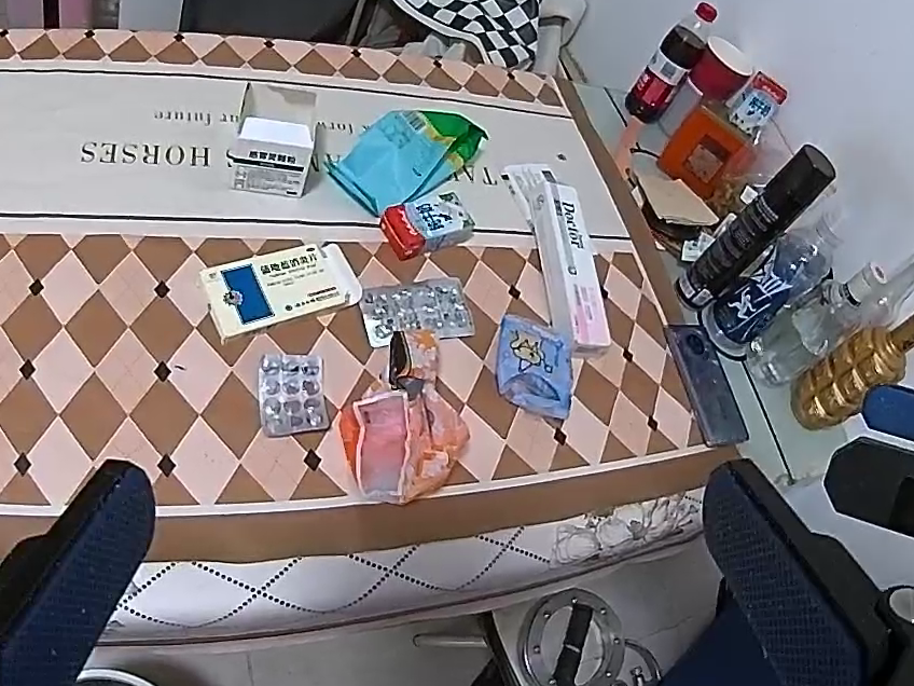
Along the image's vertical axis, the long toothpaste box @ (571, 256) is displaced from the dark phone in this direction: up.
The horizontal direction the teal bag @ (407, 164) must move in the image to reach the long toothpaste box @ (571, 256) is right.
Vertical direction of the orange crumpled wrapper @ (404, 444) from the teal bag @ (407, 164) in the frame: down
